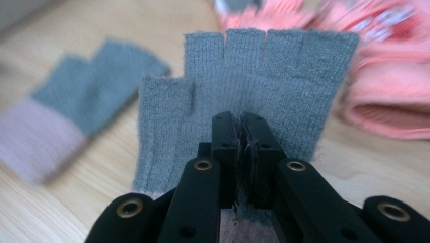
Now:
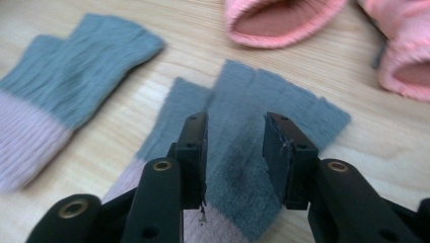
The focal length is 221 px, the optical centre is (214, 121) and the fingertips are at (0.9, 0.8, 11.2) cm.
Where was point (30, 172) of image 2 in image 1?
[52, 168]
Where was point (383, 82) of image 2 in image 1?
[346, 117]
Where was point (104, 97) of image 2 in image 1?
[118, 110]
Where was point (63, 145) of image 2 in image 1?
[80, 148]
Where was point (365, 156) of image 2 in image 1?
[327, 175]
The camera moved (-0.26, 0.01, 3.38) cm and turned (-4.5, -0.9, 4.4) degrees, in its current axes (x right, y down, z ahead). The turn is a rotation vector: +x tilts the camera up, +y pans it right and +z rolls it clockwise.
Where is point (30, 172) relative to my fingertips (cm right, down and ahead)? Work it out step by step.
Match in image 1: (52, 168)
Lens distortion: small
Corrected for the turn = (52, 168) rotated by (4.5, 0.9, -4.4) degrees = (63, 161)
Parallax in x = 63 − 30 = 33 px
Pixels from centre = 63 − 214 = -151 px
Depth = (focal length × move right − pixels from centre × move ahead) ÷ parallax = (221 × (-0.26) − (-151) × 3.38) ÷ 33 = (-57.46 − (-510.38)) ÷ 33 = 452.92 ÷ 33 = 13.7 cm
Right of the camera = (x − centre x) × depth ÷ focal length = (30 − 214) × 13.7 ÷ 221 = -11.4 cm
Down from the camera = (y − centre y) × depth ÷ focal length = (172 − 121) × 13.7 ÷ 221 = 3.2 cm
From the fingertips = (right, down, depth) − fingertips = (-11.4, 3.2, 13.7) − (0.9, 0.8, 11.2) = (-12.3, 2.4, 2.5) cm
Is that point where the fingertips would close? no
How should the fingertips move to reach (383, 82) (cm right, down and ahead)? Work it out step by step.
Match in image 1: (346, 117)
Lens distortion: small
Corrected for the turn = (346, 117) rotated by (4.5, 0.9, -4.4) degrees = (350, 89)
Parallax in x = 350 − 383 = -33 px
Pixels from centre = 350 − 214 = 136 px
Depth = (focal length × move right − pixels from centre × move ahead) ÷ parallax = (221 × (-0.26) − 136 × 3.38) ÷ (-33) = (-57.46 − 459.68) ÷ (-33) = -517.14 ÷ (-33) = 15.7 cm
Right of the camera ≈ 12.2 cm
Down from the camera ≈ -2.8 cm
From the fingertips = (right, down, depth) − fingertips = (12.2, -2.8, 15.7) − (0.9, 0.8, 11.2) = (11.3, -3.6, 4.5) cm
Is that point where the fingertips would close? no
